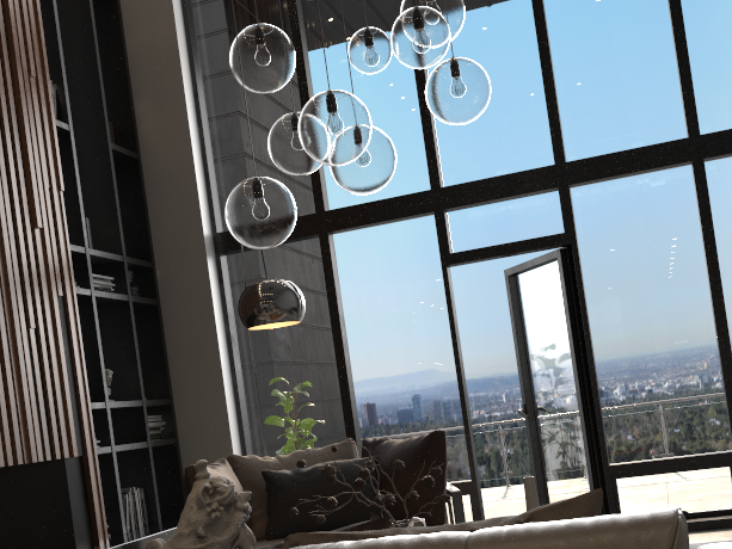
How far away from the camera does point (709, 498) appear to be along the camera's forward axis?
6838mm

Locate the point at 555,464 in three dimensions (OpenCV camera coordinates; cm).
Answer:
(138, 139, 757)

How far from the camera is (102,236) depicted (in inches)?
291

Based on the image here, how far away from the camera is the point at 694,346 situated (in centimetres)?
698

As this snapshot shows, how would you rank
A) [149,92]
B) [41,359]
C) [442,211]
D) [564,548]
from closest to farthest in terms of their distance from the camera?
[564,548], [41,359], [442,211], [149,92]

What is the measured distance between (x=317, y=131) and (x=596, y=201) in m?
4.27

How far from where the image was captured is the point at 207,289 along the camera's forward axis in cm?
766

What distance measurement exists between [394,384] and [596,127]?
7.32 feet

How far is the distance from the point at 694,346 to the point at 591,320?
2.24ft

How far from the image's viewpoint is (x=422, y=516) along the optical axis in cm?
537

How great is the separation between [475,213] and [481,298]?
1782cm

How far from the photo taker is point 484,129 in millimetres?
7499

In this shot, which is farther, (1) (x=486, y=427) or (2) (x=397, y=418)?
(1) (x=486, y=427)

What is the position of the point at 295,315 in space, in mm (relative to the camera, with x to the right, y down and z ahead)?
(-326, 193, 4837)

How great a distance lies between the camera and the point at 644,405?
703 centimetres

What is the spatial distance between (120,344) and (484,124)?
9.75ft

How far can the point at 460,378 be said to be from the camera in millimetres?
7266

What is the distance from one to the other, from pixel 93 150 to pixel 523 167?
3.01 metres

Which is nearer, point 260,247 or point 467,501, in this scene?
point 260,247

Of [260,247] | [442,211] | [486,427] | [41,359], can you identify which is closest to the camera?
[260,247]

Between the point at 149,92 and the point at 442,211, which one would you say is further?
the point at 149,92

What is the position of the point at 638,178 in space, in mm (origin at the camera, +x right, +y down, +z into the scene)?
(1809, -625, 7188)

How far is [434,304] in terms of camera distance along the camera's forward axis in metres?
7.47
